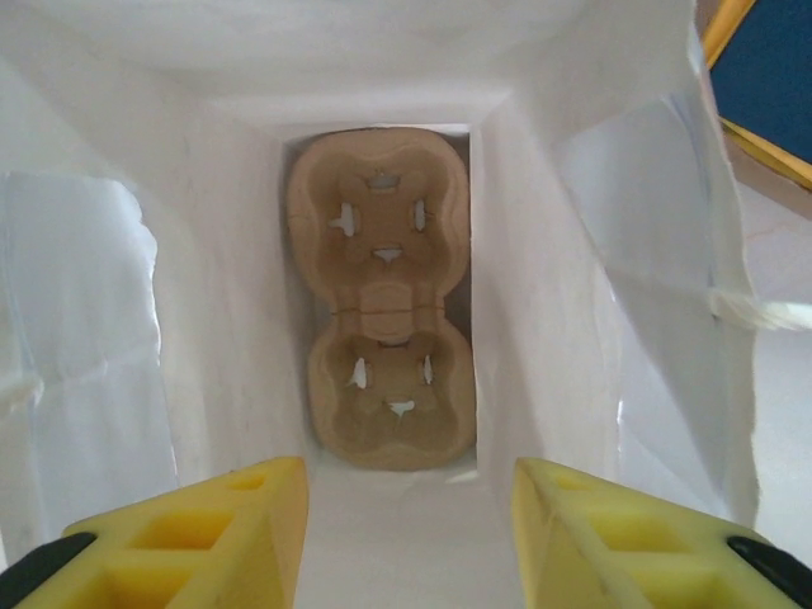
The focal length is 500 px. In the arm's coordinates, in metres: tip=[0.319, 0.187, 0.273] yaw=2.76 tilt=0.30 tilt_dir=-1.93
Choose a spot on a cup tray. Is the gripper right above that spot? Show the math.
Cup tray: pixel (381, 305)
Going straight down, the gripper lands at: (411, 300)
Gap right in the image ≈ -0.018 m
Gap up in the image ≈ -0.003 m
Image right, in the arm's axes = (cos(yaw), sin(yaw)) = (cos(2.76), sin(2.76)) = (-0.928, 0.372)
Image up, in the arm's axes = (-sin(yaw), cos(yaw)) = (-0.372, -0.928)
Move = gap right * image right + gap up * image up = -0.018 * (-0.928, 0.372) + (-0.003) * (-0.372, -0.928) = (0.018, -0.004) m
Goal = tip + move = (0.319, 0.187) + (0.018, -0.004) = (0.337, 0.183) m
Length of the move = sqrt(0.018^2 + (-0.004)^2) = 0.018 m
Lined up (within 0.02 m)? 0.018 < 0.02, so yes
